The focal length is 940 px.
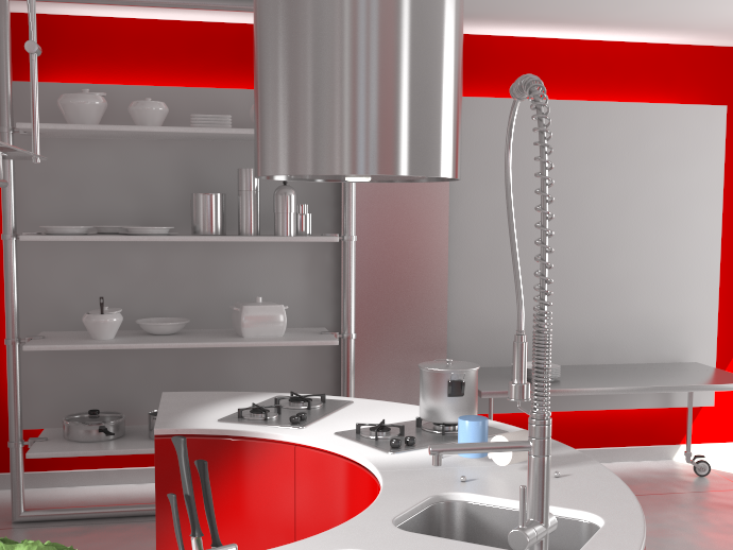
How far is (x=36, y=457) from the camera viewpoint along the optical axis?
4438 millimetres

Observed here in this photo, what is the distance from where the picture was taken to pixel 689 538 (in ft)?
14.6

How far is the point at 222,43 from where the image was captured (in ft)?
17.5

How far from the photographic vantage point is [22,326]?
495 centimetres

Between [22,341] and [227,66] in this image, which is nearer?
[22,341]

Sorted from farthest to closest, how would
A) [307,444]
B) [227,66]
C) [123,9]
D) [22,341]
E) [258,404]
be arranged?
[227,66]
[123,9]
[22,341]
[258,404]
[307,444]

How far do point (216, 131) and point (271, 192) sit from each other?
27.7 inches

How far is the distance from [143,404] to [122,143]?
1.38m

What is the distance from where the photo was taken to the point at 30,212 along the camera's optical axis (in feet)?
16.1

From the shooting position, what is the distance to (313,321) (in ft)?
17.1

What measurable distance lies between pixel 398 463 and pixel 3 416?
11.4ft

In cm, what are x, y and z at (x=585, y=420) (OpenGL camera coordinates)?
(137, -91, -584)

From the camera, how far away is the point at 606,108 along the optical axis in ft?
17.8

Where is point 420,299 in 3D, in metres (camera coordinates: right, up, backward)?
(0.30, -0.14, -5.23)

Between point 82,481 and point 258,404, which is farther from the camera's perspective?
point 82,481

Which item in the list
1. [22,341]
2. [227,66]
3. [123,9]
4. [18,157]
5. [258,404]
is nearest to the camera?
[18,157]

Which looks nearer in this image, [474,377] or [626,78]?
[474,377]

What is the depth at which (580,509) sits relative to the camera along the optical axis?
210cm

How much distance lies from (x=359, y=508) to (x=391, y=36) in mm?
1310

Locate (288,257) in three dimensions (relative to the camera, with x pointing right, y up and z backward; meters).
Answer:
(-0.42, 0.09, -5.16)

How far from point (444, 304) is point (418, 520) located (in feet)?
10.4

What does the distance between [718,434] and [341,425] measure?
153 inches

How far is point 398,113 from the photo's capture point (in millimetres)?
2665
